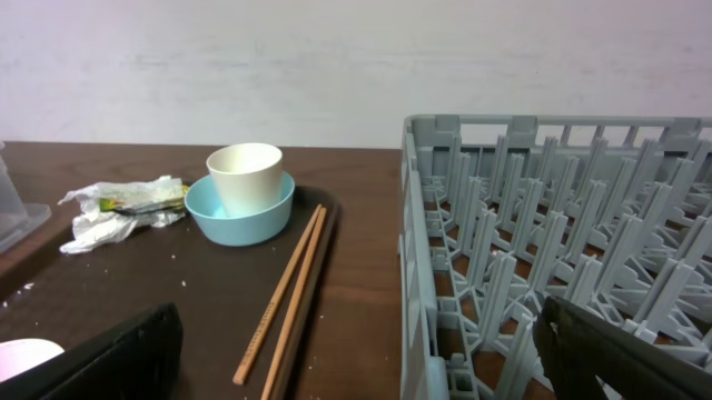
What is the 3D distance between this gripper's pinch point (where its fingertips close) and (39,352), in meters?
0.189

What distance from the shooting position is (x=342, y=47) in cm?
54.4

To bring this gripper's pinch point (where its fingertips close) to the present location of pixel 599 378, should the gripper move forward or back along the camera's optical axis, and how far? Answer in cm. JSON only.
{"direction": "back", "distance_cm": 2.1}

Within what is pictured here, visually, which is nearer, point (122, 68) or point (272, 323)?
point (272, 323)

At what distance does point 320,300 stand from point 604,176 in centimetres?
35.7

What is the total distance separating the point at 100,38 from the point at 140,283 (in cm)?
46.0

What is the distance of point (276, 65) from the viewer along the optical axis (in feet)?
1.859

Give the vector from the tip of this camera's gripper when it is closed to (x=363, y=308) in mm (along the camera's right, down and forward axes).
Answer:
(9, 61, 220)

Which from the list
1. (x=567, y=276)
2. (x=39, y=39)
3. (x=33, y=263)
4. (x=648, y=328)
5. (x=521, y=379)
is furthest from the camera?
(x=39, y=39)

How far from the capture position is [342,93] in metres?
0.577

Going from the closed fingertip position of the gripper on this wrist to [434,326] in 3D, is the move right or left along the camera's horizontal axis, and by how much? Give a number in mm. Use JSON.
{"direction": "right", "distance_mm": 40}

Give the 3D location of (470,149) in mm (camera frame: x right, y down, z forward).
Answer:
(152, -63, 467)

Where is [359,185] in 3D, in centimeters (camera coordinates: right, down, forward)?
(1.0, -1.9, 50.7)

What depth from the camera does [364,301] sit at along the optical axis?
12.63 inches

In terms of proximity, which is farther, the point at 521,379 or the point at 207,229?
the point at 207,229

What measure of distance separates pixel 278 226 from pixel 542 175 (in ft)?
1.043

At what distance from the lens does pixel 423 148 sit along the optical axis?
471 mm

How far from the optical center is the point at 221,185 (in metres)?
0.355

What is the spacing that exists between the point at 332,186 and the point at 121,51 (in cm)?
41.9

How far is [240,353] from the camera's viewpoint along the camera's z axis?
273 mm

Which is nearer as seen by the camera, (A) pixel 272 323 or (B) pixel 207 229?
(A) pixel 272 323

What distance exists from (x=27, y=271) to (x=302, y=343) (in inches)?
11.65

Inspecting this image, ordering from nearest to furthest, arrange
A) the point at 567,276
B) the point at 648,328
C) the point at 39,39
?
the point at 648,328 < the point at 567,276 < the point at 39,39

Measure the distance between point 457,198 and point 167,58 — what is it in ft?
1.658

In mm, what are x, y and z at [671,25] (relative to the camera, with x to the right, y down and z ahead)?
(431, -235, 485)

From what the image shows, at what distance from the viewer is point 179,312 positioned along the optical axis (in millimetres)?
309

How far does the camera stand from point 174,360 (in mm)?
92
